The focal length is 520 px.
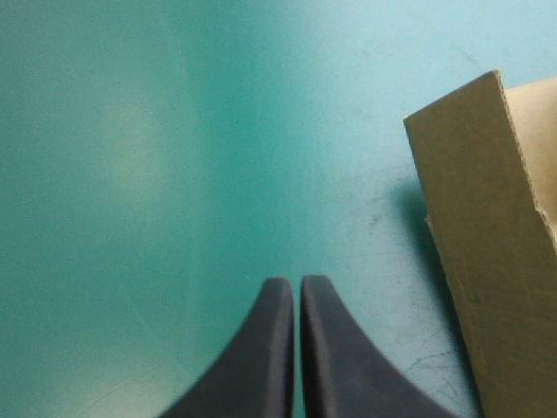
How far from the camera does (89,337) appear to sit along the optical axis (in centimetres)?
34.1

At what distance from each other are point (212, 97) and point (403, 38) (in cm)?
14.6

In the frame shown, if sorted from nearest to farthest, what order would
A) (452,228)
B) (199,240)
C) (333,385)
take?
1. (333,385)
2. (452,228)
3. (199,240)

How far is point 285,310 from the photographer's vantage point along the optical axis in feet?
0.33

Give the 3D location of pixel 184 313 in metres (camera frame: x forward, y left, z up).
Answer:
(0.338, 0.059, -0.066)

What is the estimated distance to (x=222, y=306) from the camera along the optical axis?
337 millimetres

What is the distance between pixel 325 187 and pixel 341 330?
26.2 centimetres

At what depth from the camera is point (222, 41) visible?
0.39 metres

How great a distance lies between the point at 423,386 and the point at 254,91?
0.22 meters

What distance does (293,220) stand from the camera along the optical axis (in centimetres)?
34.6

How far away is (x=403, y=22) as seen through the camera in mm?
378

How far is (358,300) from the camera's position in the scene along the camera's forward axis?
328 millimetres

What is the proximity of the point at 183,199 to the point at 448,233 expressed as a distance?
0.582ft

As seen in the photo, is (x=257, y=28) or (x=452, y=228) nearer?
(x=452, y=228)

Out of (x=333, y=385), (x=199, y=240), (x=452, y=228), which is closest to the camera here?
(x=333, y=385)

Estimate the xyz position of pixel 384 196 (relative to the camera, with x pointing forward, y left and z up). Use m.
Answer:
(0.344, -0.070, 0.008)

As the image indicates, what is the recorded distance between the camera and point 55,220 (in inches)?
14.44

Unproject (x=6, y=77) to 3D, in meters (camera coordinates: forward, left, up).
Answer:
(0.406, 0.209, 0.101)

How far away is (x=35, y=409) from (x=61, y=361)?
0.03 meters

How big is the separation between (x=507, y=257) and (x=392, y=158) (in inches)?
5.32

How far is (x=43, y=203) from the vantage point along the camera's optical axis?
0.37 metres

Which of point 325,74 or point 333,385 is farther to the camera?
point 325,74

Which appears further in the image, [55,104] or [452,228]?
[55,104]
